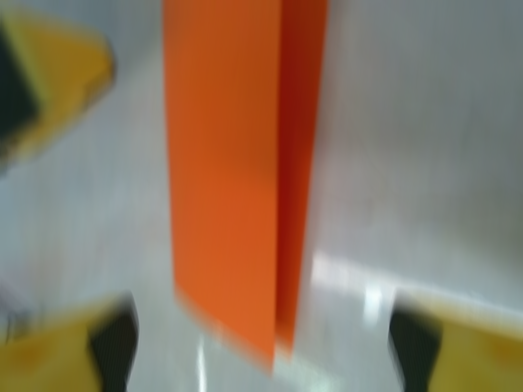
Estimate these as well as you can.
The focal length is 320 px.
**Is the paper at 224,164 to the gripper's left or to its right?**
left

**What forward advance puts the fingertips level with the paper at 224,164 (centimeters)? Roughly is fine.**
9 centimeters

